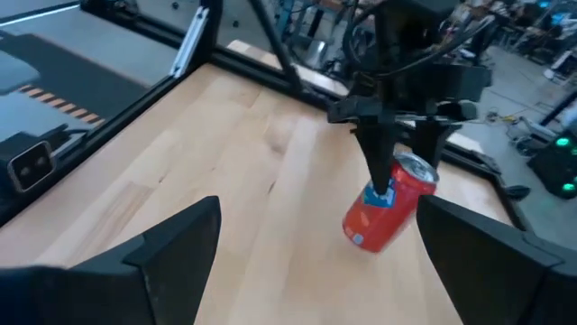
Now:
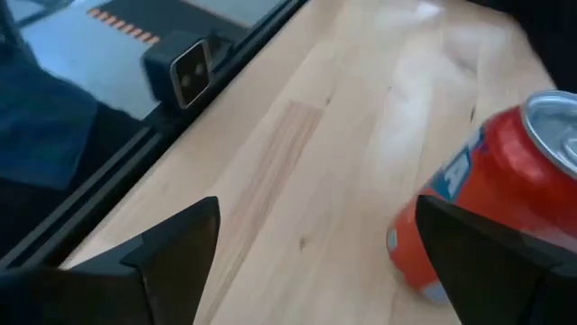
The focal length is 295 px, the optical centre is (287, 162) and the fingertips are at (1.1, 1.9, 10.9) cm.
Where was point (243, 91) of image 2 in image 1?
[88, 174]
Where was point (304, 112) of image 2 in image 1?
[138, 190]
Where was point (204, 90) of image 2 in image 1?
[48, 174]
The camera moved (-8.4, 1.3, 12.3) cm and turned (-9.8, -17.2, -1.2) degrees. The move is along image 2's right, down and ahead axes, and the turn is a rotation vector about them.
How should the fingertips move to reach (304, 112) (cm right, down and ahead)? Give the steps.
Match in image 1: (138, 190)
Lens distortion: small
Without the rotation = (138, 190) rotated by (9.8, 17.2, 1.2) degrees = (237, 137)
Disparity in x = 237 - 304 = -67 px
Pixels from centre = 237 - 287 = -50 px
Depth = (focal length * move right - pixels from centre * move ahead) / disparity = (295 * (-8.4) - (-50) * 12.3) / (-67) = (-2478 - (-615)) / (-67) = -1863 / (-67) = 27.8 cm
Right of the camera = (x - centre x) * depth / focal length = (304 - 287) * 27.8 / 295 = 1.6 cm
Down from the camera = (y - centre y) * depth / focal length = (112 - 162) * 27.8 / 295 = -4.7 cm
Offset = (right, down, depth) - fingertips = (1.6, -4.7, 27.8) - (1.1, 1.9, 10.9) = (0.5, -6.6, 16.9) cm
Would closing now pinch that exact spot? no
